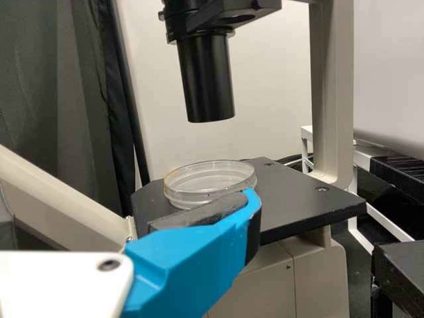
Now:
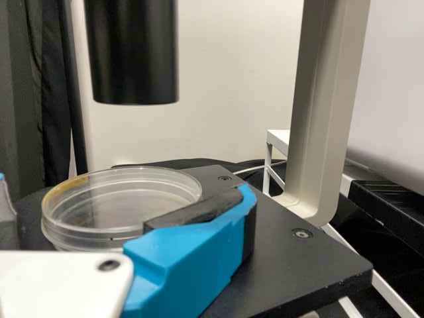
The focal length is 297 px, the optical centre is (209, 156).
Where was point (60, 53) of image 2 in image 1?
[120, 86]
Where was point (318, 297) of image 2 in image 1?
[329, 216]
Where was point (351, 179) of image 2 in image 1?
[370, 156]
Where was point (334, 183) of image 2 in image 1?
[347, 157]
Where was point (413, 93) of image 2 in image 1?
[407, 84]
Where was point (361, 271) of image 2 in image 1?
[357, 203]
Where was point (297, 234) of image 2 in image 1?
[319, 190]
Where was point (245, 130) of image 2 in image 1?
[282, 129]
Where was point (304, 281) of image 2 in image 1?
[320, 209]
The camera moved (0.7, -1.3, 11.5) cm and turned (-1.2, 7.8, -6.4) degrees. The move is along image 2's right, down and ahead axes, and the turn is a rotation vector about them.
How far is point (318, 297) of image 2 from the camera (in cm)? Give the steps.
Same point in image 1: (329, 216)
Lens distortion: small
Corrected for the turn = (329, 216) rotated by (1.2, -7.8, 6.4) degrees = (277, 217)
Shift in y = 217 - 297 = -80 px
Pixels from centre = 217 - 156 = 61 px
Depth = (focal length · move down - pixels from centre · move ahead) / shift = (297 · (-1.3) - 61 · 11.5) / (-80) = (-386.1 - 701.5) / (-80) = -1087.6 / (-80) = 13.6 cm
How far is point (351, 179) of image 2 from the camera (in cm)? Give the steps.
Same point in image 1: (370, 156)
Lens distortion: small
Corrected for the turn = (370, 156) rotated by (1.2, -7.8, 6.4) degrees = (320, 165)
Shift in x = 320 - 351 = -31 px
Pixels from centre = 320 - 209 = 111 px
Depth = (focal length · move right - pixels from centre · move ahead) / shift = (297 · 0.7 - 111 · 11.5) / (-31) = (207.9 - 1276.5) / (-31) = -1068.6 / (-31) = 34.5 cm
